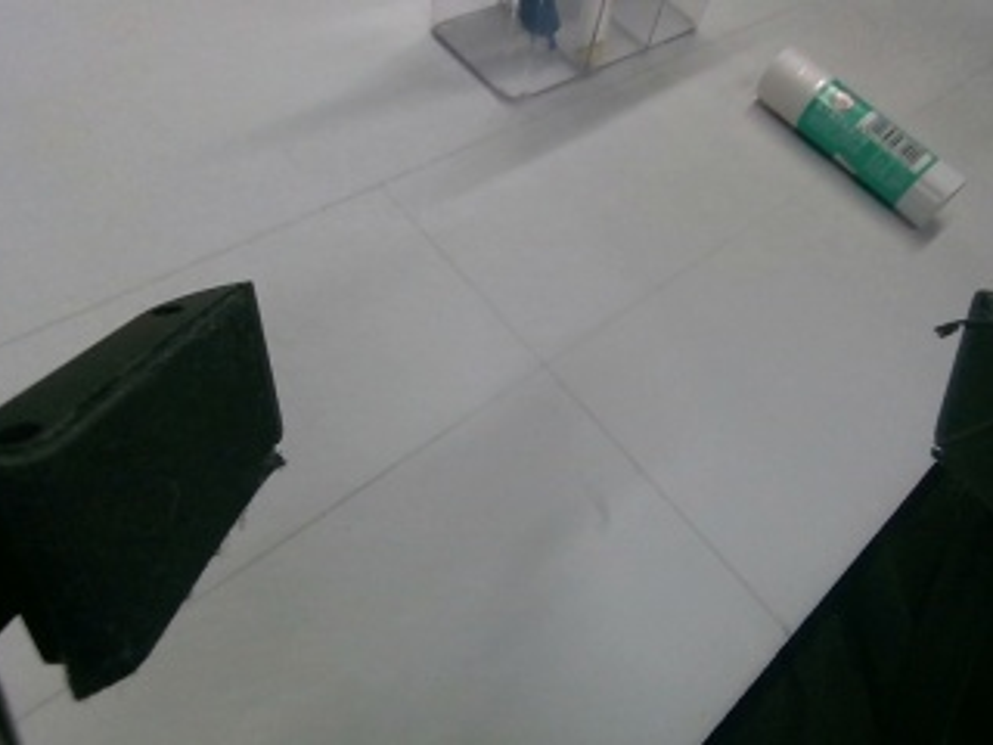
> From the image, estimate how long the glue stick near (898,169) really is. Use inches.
3.7 inches
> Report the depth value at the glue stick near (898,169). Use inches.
11.0 inches
